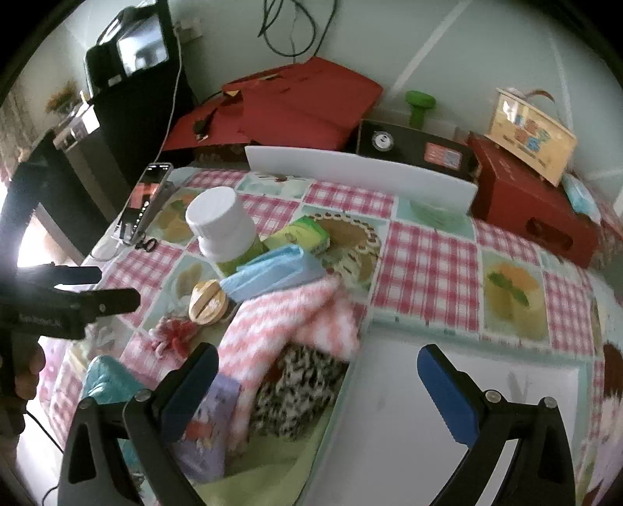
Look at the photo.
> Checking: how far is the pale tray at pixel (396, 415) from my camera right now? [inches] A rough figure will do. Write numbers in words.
seven inches
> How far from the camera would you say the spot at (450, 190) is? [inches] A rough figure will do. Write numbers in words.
twelve inches
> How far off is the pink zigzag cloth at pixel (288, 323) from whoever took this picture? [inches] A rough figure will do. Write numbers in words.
six inches
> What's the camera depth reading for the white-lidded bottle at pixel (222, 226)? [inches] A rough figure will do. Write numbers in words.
seven inches
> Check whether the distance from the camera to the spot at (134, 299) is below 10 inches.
yes
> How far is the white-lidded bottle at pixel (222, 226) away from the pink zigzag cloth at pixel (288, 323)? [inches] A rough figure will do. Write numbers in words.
four inches
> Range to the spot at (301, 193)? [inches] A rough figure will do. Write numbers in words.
thirteen inches
